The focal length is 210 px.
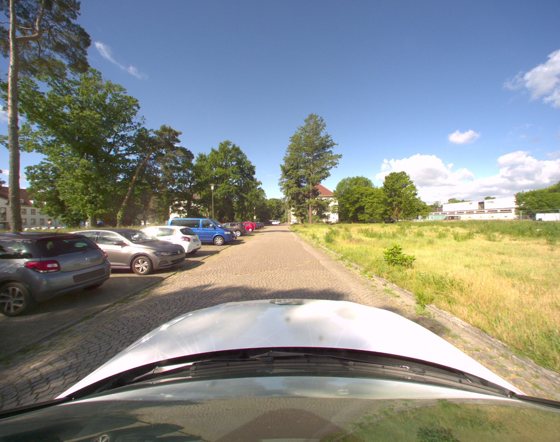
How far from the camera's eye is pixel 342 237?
14.4m

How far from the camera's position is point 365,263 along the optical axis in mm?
6796

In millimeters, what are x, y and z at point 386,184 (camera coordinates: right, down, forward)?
(21709, -7282, 44304)

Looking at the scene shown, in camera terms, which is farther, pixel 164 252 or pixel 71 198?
pixel 71 198

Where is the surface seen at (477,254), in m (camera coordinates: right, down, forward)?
(7.40, 1.31, 8.00)

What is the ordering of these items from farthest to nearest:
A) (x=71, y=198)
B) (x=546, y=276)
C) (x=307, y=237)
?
(x=71, y=198), (x=307, y=237), (x=546, y=276)

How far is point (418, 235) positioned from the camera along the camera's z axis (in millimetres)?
14402

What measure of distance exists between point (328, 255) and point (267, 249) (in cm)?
358

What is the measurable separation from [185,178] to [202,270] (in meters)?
53.0

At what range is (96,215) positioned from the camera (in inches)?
1367

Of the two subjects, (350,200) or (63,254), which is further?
(350,200)

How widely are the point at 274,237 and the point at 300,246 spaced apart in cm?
812

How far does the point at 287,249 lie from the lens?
1135 cm

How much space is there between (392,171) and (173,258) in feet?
158

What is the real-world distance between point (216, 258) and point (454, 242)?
39.8ft

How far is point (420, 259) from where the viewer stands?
6516 millimetres

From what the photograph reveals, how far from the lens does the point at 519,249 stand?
28.8 feet

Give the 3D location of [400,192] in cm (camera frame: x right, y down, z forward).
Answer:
(2447, -561, 4414)

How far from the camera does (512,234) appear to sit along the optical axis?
1323cm

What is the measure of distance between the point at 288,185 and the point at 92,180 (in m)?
39.5

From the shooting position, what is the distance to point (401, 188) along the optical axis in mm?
42300

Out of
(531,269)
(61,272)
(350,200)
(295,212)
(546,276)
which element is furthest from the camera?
(350,200)

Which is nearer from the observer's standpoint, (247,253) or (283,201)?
(247,253)
